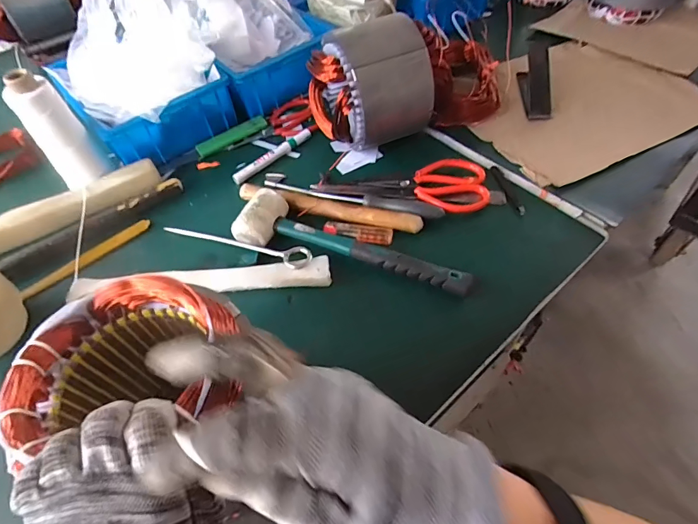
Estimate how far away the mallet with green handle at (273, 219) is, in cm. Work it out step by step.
Edges: (235, 219), (475, 279)
Real span across the line of sight ≈ 29.2 cm
Span in the image = sqrt((475 - 235)^2 + (279 - 219)^2) = 247 px
Focal length ≈ 400 px
Distance = focal length * real span / span in the image = 400 * 29.2 / 247 = 47.3 cm
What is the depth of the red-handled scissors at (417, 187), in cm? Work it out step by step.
Edges: (318, 189), (488, 189)
Real span across the line of sight ≈ 23.0 cm
Span in the image = 488 - 318 = 170 px
Distance = focal length * real span / span in the image = 400 * 23.0 / 170 = 54.1 cm
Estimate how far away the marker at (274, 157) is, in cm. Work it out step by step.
Edges: (233, 181), (311, 131)
Real span across the line of sight ≈ 13.9 cm
Span in the image = sqrt((311 - 233)^2 + (181 - 131)^2) = 93 px
Distance = focal length * real span / span in the image = 400 * 13.9 / 93 = 59.8 cm
